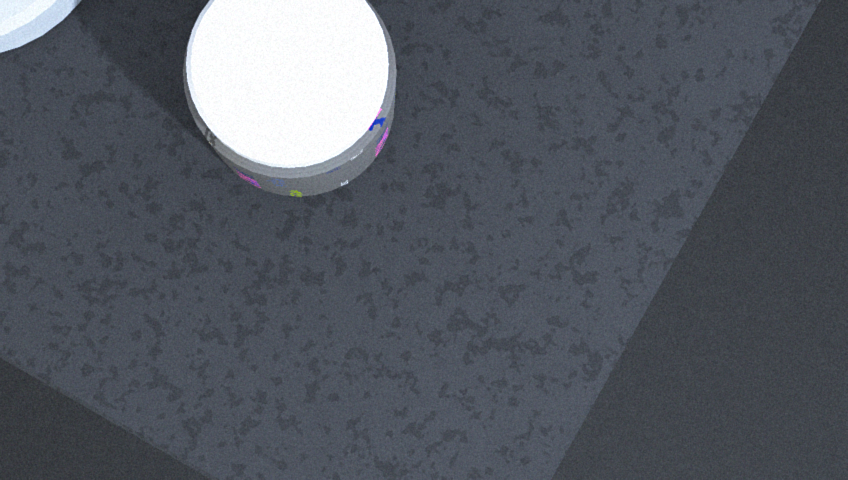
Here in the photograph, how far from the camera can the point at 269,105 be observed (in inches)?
24.23

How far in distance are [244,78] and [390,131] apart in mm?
109

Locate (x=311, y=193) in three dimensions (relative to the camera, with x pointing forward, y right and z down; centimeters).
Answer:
(69.5, -4.6, -1.9)

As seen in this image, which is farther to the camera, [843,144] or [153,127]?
[843,144]

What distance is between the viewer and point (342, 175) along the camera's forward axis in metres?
0.668

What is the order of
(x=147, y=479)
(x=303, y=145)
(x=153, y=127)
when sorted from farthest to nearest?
1. (x=147, y=479)
2. (x=153, y=127)
3. (x=303, y=145)

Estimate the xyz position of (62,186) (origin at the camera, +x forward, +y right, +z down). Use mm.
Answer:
(706, -150, -22)

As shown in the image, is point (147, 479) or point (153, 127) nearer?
point (153, 127)

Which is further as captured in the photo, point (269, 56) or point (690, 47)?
point (690, 47)

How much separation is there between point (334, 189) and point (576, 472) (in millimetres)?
694

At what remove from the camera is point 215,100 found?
0.615 m

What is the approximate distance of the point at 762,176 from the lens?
1.374 metres

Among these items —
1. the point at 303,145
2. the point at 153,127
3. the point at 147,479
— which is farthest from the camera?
the point at 147,479

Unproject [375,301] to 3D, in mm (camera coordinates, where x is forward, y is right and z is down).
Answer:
(706, -20, 26)

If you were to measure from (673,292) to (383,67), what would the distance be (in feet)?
2.573

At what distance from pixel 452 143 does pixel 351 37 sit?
107 millimetres

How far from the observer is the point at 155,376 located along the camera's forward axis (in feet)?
2.302

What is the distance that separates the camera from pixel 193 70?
616 mm

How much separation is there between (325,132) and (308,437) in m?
0.149

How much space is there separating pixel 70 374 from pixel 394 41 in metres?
0.193

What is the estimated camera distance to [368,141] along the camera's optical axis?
63.5 cm

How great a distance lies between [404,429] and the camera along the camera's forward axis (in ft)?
2.305

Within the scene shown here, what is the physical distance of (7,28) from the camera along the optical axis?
2.224 ft
